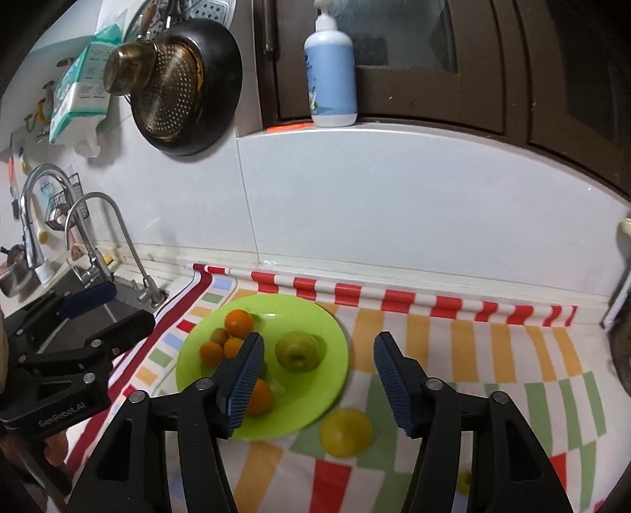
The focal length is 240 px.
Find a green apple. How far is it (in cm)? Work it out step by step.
Location: (296, 351)
Edge pixels: (275, 351), (320, 351)
Span in pixels = 320 - 275 = 45 px
Real span ~ 5.0 cm
Distance = focal length * real span / span in pixels = 240 * 5.0 / 45 = 26.7 cm
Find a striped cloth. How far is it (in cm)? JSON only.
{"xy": [498, 351], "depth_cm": 25.9}
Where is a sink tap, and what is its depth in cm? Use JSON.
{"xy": [150, 291], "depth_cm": 39.1}
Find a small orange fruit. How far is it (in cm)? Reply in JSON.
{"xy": [239, 323], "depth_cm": 30.0}
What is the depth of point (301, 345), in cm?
25.2
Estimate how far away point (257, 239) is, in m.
0.374
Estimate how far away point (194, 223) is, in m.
0.393
